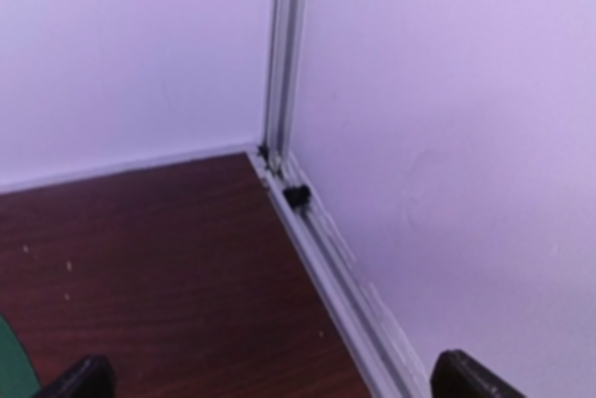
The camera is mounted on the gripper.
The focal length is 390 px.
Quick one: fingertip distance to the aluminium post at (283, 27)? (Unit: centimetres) approx. 40.1 cm
